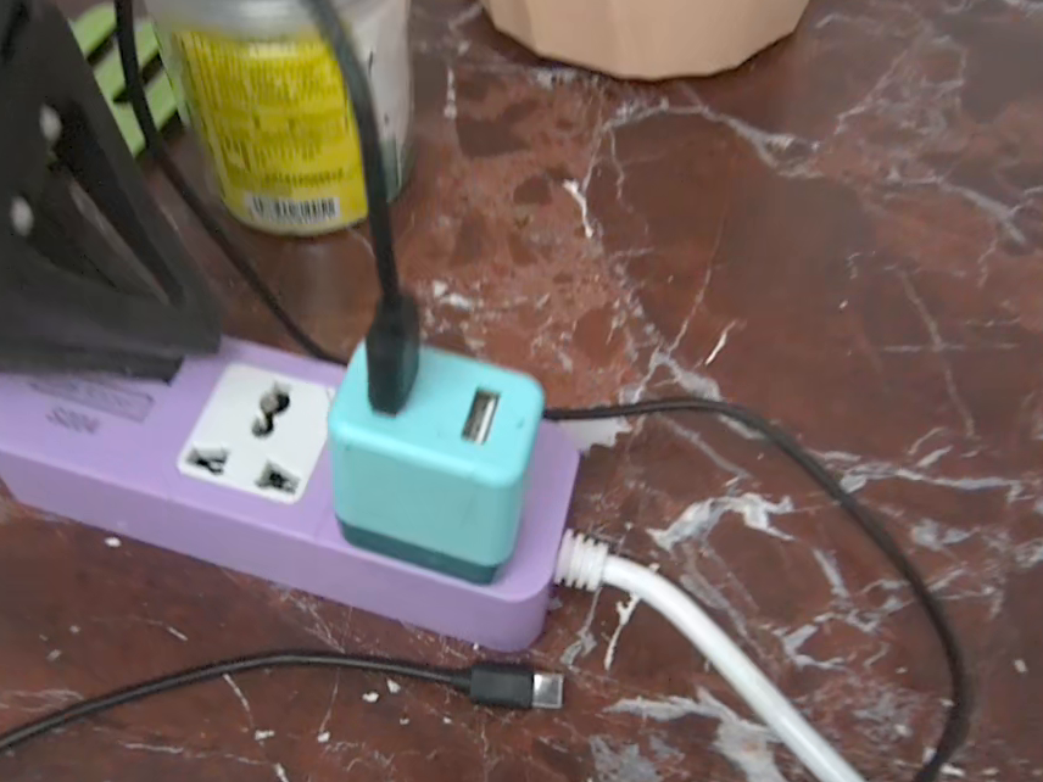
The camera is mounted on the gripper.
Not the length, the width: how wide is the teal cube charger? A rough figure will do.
roughly 4 cm

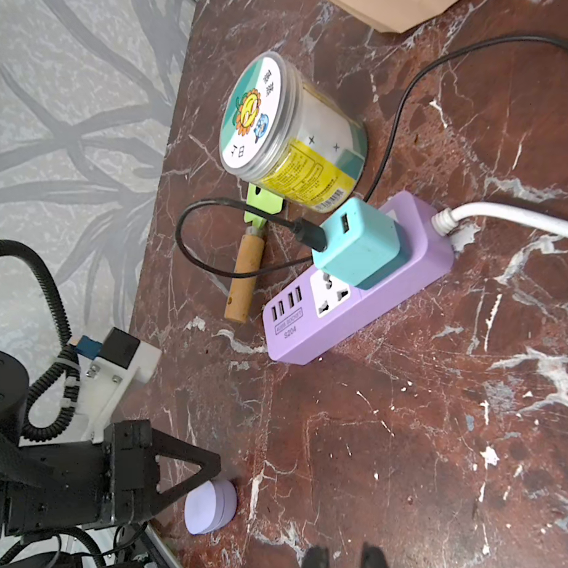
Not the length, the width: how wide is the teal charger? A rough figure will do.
roughly 5 cm

